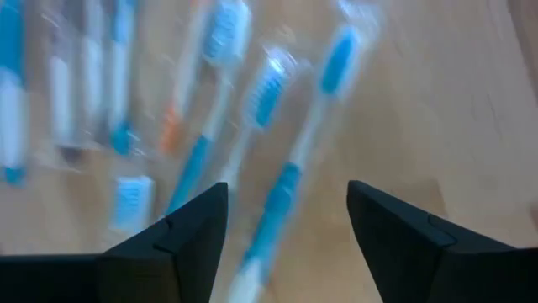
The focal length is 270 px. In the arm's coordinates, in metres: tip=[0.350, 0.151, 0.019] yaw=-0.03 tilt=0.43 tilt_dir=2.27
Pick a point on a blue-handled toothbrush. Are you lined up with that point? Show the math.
Blue-handled toothbrush: pixel (282, 202)
Spot straight below the gripper: (305, 184)
Gap right in the picture: about -0.011 m
Gap up in the picture: about -0.009 m
Picture right, in the arm's axes = (cos(yaw), sin(yaw)) = (cos(-0.03), sin(-0.03)) = (1.000, -0.030)
Picture up, in the arm's axes = (-sin(yaw), cos(yaw)) = (0.030, 1.000)
Move = gap right * picture right + gap up * picture up = -0.011 * (1.000, -0.030) + (-0.009) * (0.030, 1.000) = (-0.011, -0.009) m
Target = tip + move = (0.350, 0.151) + (-0.011, -0.009) = (0.339, 0.142) m
Length of the move = sqrt((-0.011)^2 + (-0.009)^2) = 0.014 m
Lined up (within 0.02 m)? 0.014 < 0.02, so yes
